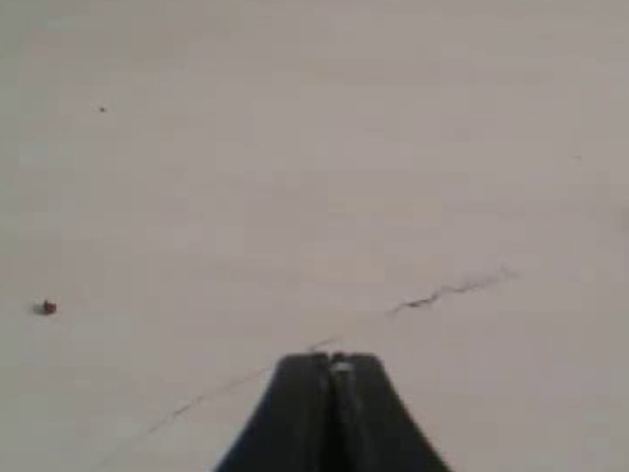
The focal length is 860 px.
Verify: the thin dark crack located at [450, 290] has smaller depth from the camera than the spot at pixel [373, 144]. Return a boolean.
True
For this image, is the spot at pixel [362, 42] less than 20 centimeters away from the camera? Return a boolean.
False
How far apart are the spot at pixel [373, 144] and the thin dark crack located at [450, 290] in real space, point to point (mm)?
I'd say 127 millimeters.
